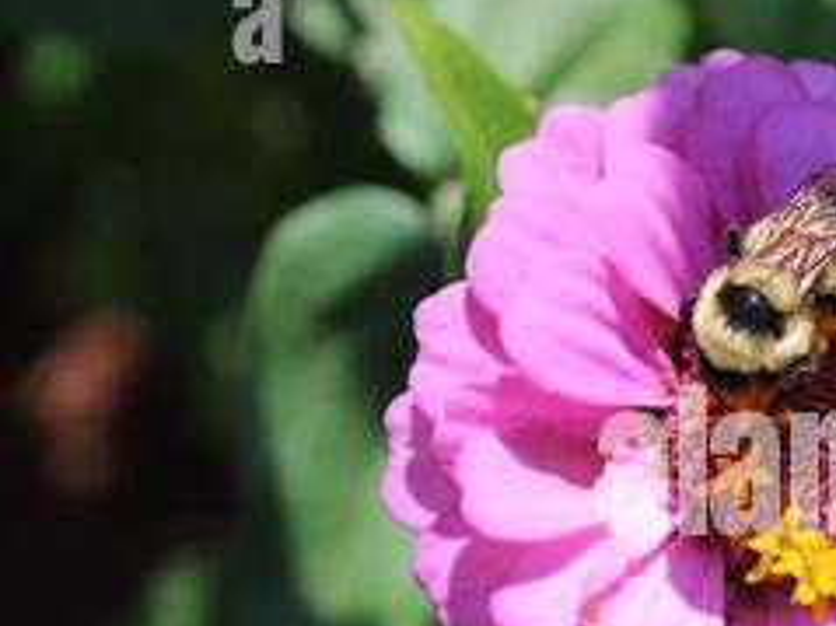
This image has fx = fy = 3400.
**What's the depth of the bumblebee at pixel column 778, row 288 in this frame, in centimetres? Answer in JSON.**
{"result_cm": 25.6}

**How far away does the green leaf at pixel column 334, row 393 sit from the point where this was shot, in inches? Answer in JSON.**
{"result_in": 11.7}

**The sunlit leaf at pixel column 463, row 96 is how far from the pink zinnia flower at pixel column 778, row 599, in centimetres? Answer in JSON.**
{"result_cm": 4.6}

